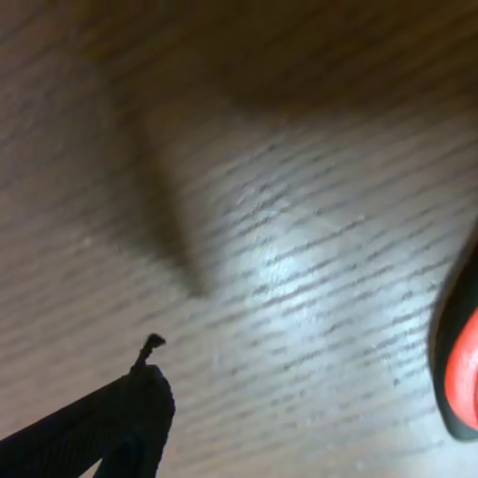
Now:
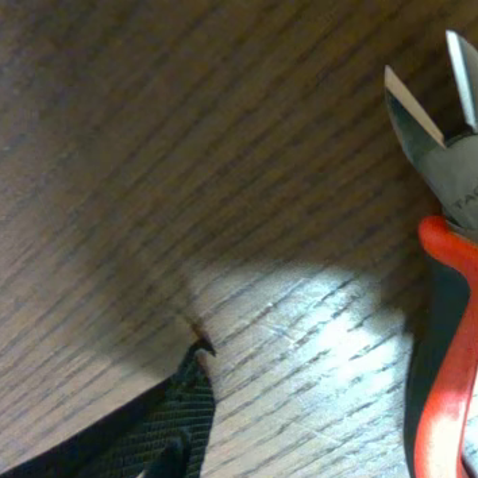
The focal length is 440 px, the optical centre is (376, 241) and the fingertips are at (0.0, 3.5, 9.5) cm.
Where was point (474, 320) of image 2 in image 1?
out of view
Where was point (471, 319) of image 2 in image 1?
out of view
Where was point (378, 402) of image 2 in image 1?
[419, 315]
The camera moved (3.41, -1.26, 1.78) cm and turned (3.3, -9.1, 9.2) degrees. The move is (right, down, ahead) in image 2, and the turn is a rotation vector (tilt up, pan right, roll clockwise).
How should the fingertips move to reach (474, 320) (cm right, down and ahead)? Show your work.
Match in image 1: out of view, so can't triangulate
Depth ≈ 7.6 cm
Right of the camera = (x − centre x) × depth ÷ focal length = (474 − 376) × 7.6 ÷ 440 = 1.7 cm
Down from the camera = (y − centre y) × depth ÷ focal length = (320 − 241) × 7.6 ÷ 440 = 1.4 cm
Offset = (right, down, depth) − fingertips = (1.7, 1.4, 7.6) − (0.0, 3.5, 9.5) = (1.7, -2.1, -1.9) cm
Would closing now pinch that exact spot? no
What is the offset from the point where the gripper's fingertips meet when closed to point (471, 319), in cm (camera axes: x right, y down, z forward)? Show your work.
Match in image 1: out of view, so can't triangulate
Depth ≈ 7.6 cm
Right of the camera = (x − centre x) × depth ÷ focal length = (471 − 376) × 7.6 ÷ 440 = 1.6 cm
Down from the camera = (y − centre y) × depth ÷ focal length = (319 − 241) × 7.6 ÷ 440 = 1.3 cm
Offset = (right, down, depth) − fingertips = (1.6, 1.3, 7.6) − (0.0, 3.5, 9.5) = (1.6, -2.2, -1.9) cm
Would closing now pinch that exact spot? no
